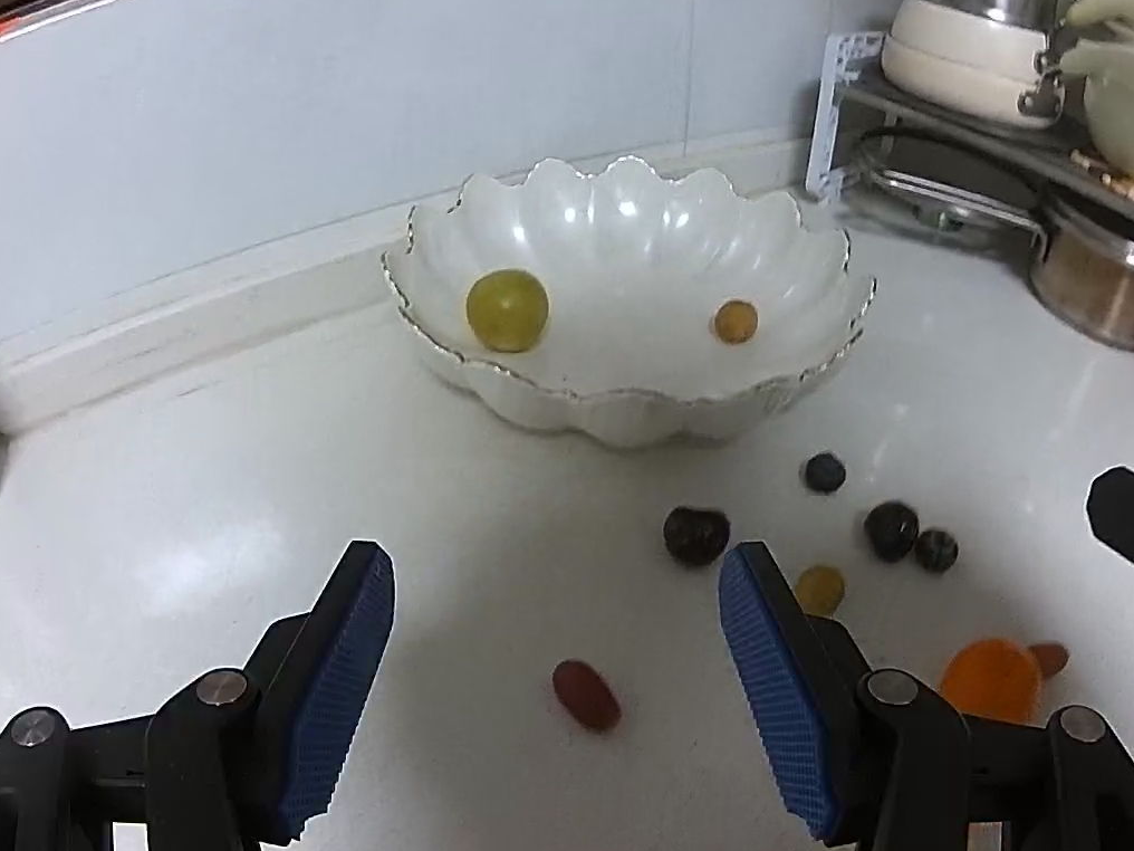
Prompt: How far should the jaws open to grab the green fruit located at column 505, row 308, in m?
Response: About 0.048 meters.

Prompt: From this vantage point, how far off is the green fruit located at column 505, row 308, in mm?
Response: I'd say 392 millimeters.

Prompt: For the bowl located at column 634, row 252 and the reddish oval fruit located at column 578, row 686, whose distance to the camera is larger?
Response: The bowl is farther.

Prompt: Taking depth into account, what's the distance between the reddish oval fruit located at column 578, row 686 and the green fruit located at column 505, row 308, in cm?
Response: 22.0 centimeters

